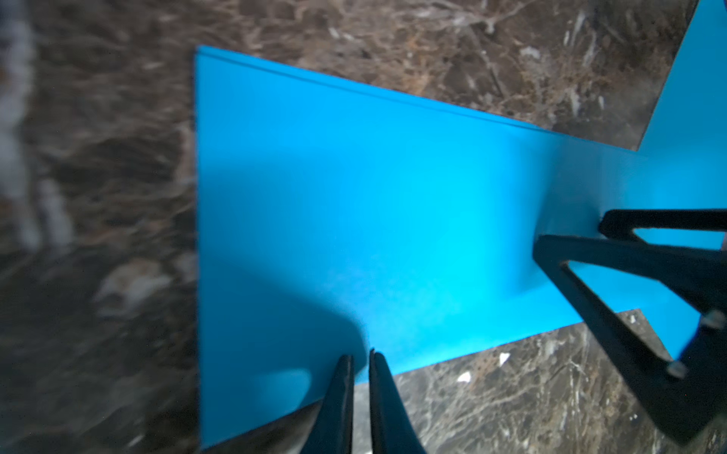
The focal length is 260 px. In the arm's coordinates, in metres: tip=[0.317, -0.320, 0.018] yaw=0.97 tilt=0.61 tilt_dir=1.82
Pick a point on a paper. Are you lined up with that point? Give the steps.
Paper: at (354, 216)
Spot straight below the gripper: (354, 360)
Error right in the picture ≈ 0.000 m
Error up in the picture ≈ 0.052 m
Picture right, in the arm's axes = (cos(yaw), sin(yaw)) = (cos(0.97), sin(0.97)) = (0.565, 0.825)
Picture up, in the arm's axes = (-sin(yaw), cos(yaw)) = (-0.825, 0.565)
Move = error right × picture right + error up × picture up = 0.000 × (0.565, 0.825) + 0.052 × (-0.825, 0.565) = (-0.043, 0.029) m
Goal = tip + move = (0.317, -0.320) + (-0.043, 0.029) = (0.274, -0.291) m
Distance to move = √((-0.043)² + 0.029²) = 0.052 m
Lined up (within 0.02 m)? 0.052 ≥ 0.02, so no
